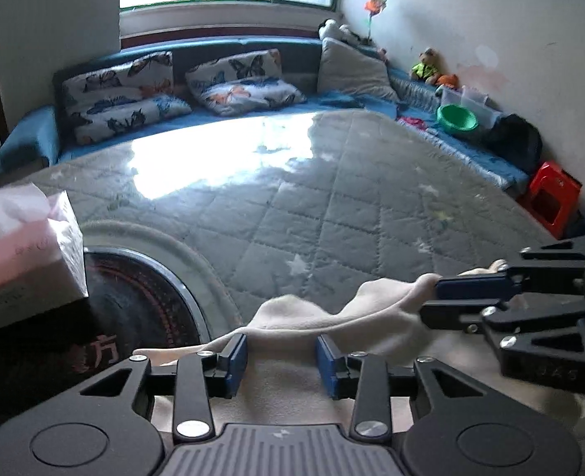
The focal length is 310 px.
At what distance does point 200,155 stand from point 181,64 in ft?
4.84

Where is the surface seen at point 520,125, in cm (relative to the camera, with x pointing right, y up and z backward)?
(139.5, 73.3, -140.4)

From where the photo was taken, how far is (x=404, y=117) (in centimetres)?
169.0

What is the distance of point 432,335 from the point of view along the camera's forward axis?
17.3 centimetres

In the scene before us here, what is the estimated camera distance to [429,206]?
340 millimetres

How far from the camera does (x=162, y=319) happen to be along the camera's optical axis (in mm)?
194

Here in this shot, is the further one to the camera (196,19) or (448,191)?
(196,19)

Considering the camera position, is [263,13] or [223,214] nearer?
[223,214]

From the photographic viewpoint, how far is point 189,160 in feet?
1.19

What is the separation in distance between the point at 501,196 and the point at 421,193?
179 mm

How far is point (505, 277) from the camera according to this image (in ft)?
0.49

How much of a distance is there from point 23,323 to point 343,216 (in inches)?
12.20

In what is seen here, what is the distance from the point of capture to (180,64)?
1443 millimetres

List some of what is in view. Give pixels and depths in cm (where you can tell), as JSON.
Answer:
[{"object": "blue sofa", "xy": [30, 142]}, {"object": "red stool", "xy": [553, 200]}, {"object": "quilted grey table cover", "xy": [343, 208], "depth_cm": 31.2}, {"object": "cream-white garment", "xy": [306, 319], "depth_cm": 16.8}, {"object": "tissue box", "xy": [22, 261], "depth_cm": 15.0}, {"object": "dark round turntable", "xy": [133, 303], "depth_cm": 20.0}]

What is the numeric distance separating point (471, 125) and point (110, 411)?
197.7 centimetres

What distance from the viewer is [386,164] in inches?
16.11

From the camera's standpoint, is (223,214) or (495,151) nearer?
(223,214)

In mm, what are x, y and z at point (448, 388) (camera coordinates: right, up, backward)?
(48, -44, -77)
